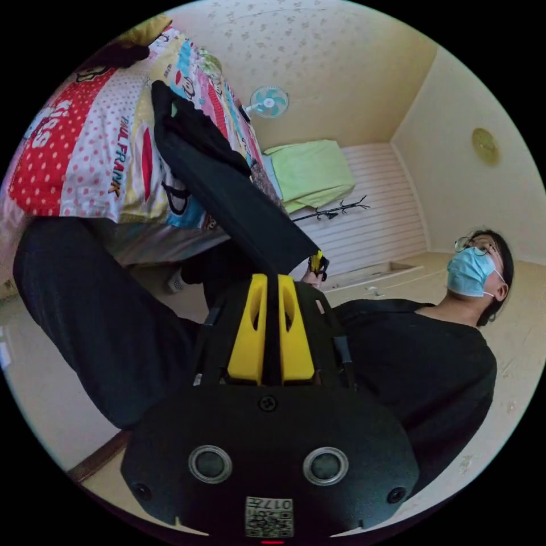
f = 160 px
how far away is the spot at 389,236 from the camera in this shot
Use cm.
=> 237.4 centimeters
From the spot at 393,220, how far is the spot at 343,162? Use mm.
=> 1324 millimeters
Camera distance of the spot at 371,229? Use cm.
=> 242.0 centimeters
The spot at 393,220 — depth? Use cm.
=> 229.5 centimeters
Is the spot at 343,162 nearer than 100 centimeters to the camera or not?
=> No
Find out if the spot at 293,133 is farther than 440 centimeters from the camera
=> No
